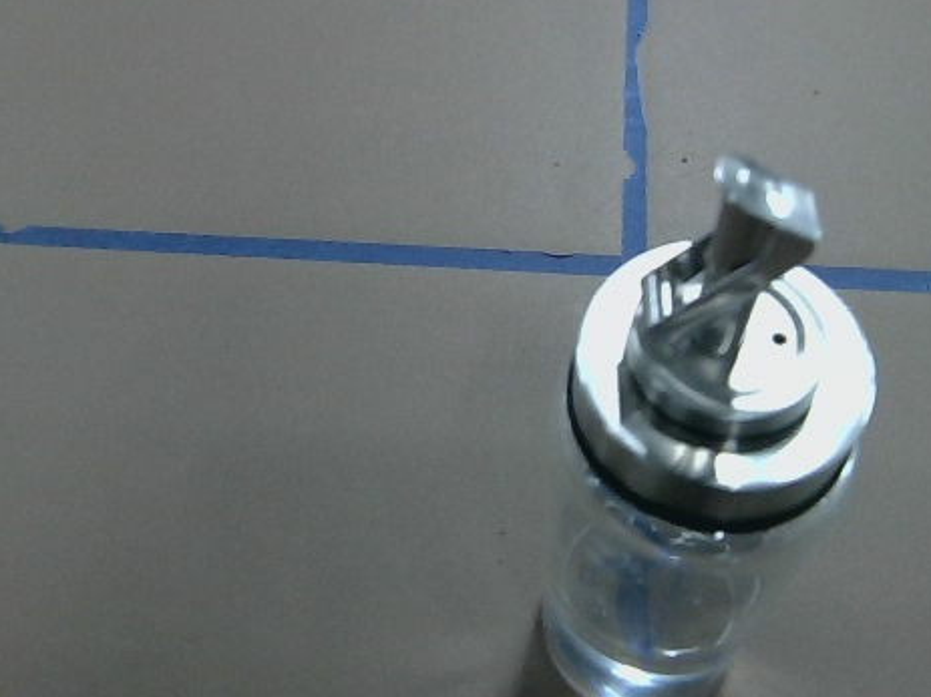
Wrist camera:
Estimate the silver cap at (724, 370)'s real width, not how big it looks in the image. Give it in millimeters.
50
